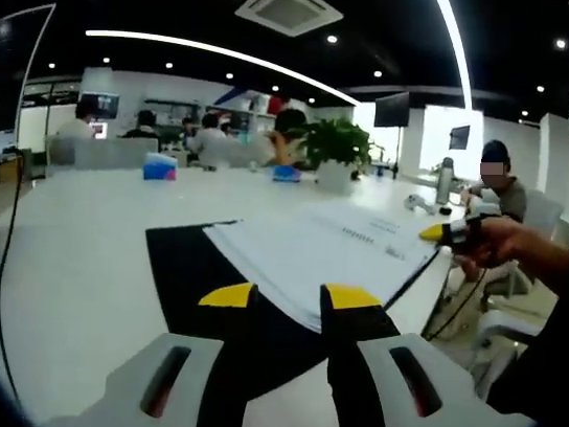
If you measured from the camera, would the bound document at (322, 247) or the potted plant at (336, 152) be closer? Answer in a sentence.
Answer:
The nearer to the camera, of the bound document at (322, 247) and the potted plant at (336, 152), is the bound document.
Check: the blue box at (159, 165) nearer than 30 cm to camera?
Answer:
No
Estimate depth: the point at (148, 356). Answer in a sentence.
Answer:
Looking through the camera, the point at (148, 356) is about 4.7 cm away.
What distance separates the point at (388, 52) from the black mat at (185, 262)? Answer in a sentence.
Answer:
distance from the point at (388, 52) to the black mat at (185, 262) is roughly 439.2 cm
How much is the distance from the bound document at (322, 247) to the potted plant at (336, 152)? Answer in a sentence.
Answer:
Measured point to point, the bound document at (322, 247) and the potted plant at (336, 152) are 57.6 cm apart.
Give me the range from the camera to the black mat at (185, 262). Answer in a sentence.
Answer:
From where the picture was taken, the black mat at (185, 262) is about 26.3 cm away.
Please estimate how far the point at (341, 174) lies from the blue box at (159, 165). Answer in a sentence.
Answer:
The distance of the point at (341, 174) from the blue box at (159, 165) is about 72.2 cm.
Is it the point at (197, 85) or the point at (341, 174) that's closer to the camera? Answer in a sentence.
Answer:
Of the two, the point at (197, 85) and the point at (341, 174), the one nearest the camera is the point at (341, 174).
